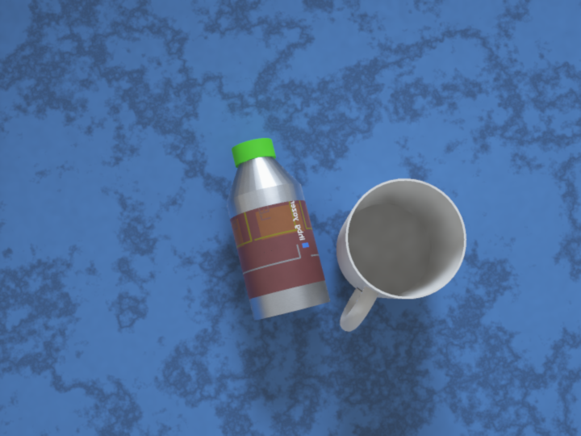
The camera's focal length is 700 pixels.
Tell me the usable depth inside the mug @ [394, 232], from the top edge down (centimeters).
9.5

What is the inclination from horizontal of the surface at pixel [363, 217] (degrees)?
0

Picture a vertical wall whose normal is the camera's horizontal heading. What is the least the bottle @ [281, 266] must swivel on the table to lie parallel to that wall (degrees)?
76

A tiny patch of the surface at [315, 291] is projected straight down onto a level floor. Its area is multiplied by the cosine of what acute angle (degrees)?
41

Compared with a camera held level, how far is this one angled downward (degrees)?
83

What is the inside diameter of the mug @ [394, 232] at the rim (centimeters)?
7.1

